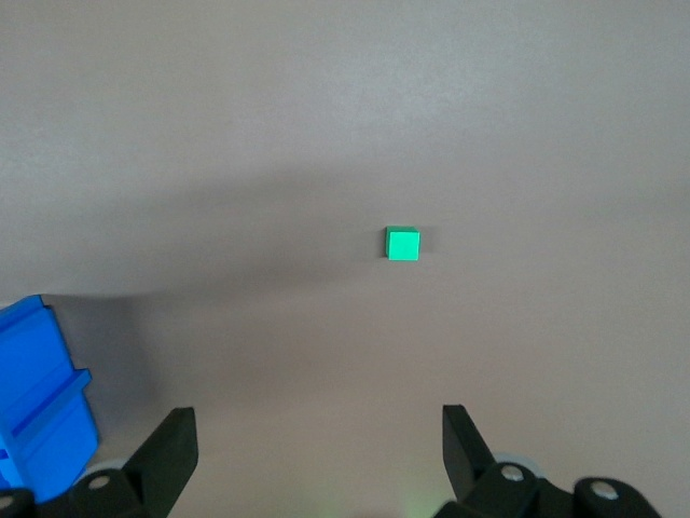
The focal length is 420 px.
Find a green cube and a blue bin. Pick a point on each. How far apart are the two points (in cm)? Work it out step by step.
Green cube: at (401, 243), depth ≈ 49.6 cm
Blue bin: at (43, 405), depth ≈ 49.6 cm
Offset across the image ≈ 47.1 cm
Depth offset = 49.6 − 49.6 = 0.0 cm
Total distance = √(offset across the image² + depth offset²) = √(47.1² + 0.0²) = 47.1 cm
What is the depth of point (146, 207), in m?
0.509
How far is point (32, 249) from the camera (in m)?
0.522
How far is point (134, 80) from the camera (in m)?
0.466
